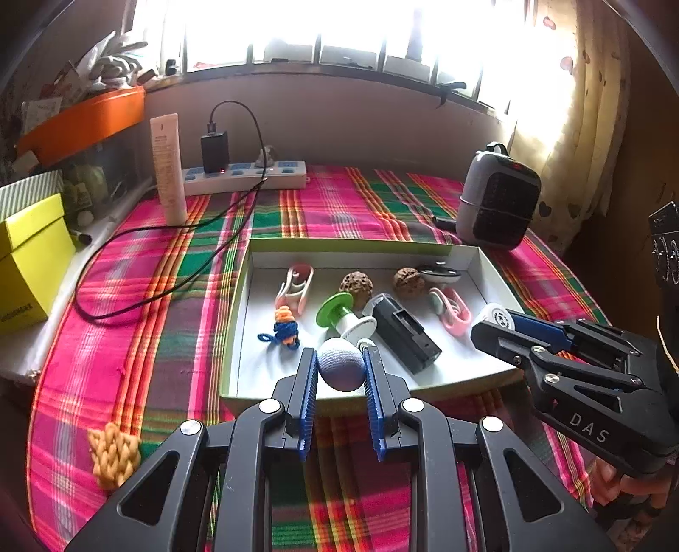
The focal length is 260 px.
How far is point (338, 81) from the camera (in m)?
0.415
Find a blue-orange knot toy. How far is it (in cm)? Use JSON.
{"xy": [284, 326], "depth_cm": 18.0}
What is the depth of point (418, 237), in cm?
32.4
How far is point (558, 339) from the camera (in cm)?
12.1
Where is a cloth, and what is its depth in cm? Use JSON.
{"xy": [144, 370], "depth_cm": 15.3}
